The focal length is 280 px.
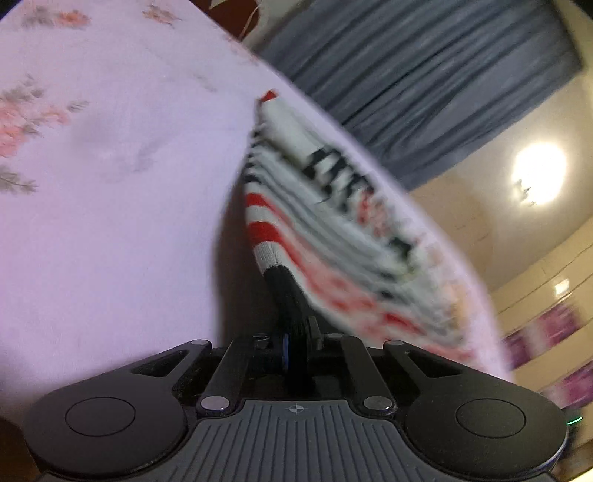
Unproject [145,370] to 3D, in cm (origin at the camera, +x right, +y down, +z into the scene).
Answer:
(-4.8, 3.7, 7.4)

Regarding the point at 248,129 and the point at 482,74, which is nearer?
the point at 248,129

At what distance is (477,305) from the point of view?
847 mm

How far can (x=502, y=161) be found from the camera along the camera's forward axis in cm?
173.5

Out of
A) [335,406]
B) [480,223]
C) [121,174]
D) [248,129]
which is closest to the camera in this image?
[335,406]

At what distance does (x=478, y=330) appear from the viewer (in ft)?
2.249

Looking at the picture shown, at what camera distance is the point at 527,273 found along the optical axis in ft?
7.863

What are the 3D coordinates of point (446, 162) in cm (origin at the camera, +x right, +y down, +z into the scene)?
(104.7, -65.3, 166.1)

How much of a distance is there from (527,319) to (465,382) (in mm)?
3280

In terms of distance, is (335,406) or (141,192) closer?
(335,406)

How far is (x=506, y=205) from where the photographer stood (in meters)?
1.971

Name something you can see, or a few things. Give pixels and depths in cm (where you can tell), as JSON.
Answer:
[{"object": "striped garment", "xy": [297, 208]}, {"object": "floral bedsheet", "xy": [111, 185], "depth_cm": 13.5}]

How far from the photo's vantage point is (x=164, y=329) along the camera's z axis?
0.120 metres

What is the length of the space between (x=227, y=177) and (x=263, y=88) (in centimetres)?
35.1

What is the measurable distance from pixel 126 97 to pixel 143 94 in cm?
2.4

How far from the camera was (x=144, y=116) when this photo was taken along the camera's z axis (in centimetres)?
18.5

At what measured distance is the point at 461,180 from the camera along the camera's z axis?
1.883 meters

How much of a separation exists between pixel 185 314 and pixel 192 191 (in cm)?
9.4
